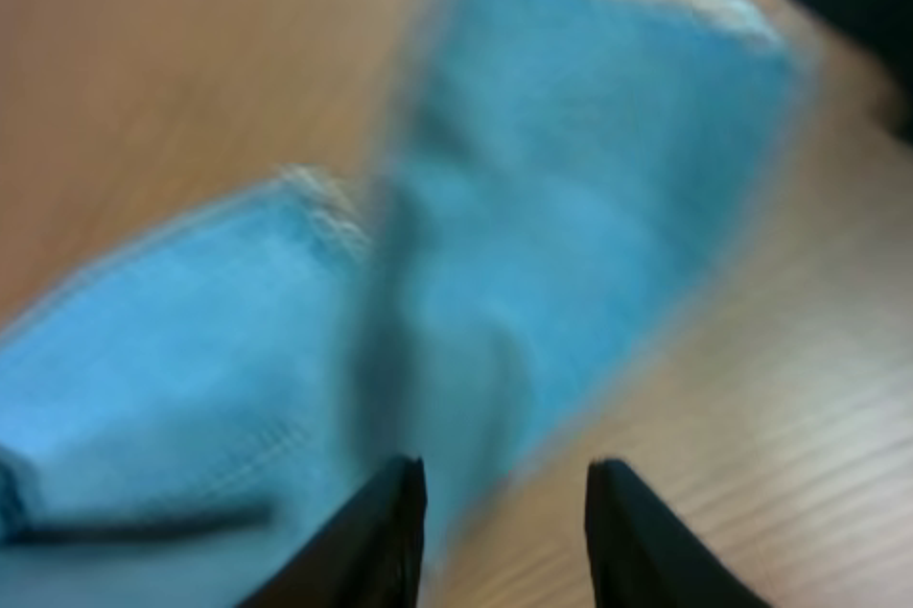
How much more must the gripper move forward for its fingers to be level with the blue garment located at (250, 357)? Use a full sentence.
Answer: In the gripper's forward direction, the gap from the tips to the blue garment located at (250, 357) measures 8 inches.
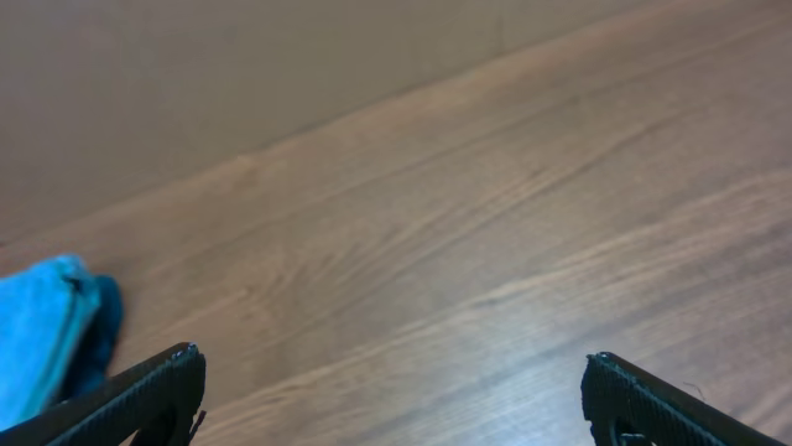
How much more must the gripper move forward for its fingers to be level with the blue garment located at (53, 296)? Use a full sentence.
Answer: In the gripper's forward direction, the gap from the tips to the blue garment located at (53, 296) measures 9 inches.
